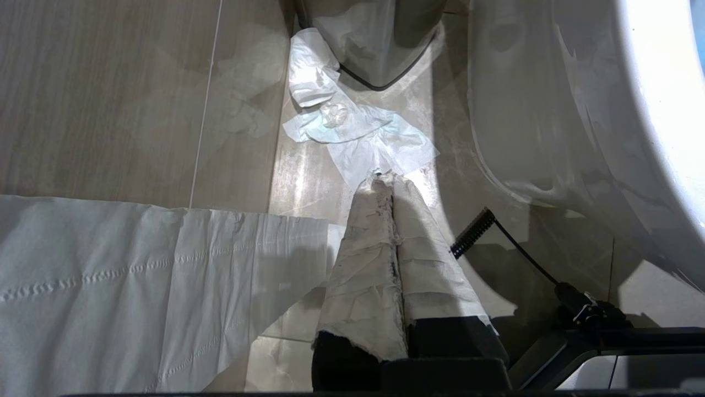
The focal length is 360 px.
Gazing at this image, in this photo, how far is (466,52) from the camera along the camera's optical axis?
0.633 metres

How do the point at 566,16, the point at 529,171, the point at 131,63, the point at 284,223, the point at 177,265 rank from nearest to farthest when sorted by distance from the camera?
1. the point at 177,265
2. the point at 131,63
3. the point at 566,16
4. the point at 284,223
5. the point at 529,171

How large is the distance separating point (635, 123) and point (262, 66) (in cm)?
43.7

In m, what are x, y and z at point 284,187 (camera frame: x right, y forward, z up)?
(-0.122, 0.628, 0.026)

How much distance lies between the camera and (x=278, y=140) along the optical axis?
0.630 m

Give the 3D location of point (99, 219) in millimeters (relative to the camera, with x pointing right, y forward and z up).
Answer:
(-74, 105, -5)

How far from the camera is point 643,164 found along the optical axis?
22.5 cm

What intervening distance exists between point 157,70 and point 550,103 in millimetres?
373

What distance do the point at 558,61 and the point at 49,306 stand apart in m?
0.361

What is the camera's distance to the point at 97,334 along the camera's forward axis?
0.111m

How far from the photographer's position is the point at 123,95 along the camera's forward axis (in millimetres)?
237

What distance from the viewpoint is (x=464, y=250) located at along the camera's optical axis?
23.95 inches

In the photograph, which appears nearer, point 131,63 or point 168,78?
point 131,63

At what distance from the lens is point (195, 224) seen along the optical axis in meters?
0.167

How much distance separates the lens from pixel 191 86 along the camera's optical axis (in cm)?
32.2

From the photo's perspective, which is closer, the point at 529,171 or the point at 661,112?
the point at 661,112

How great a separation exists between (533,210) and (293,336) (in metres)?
0.466
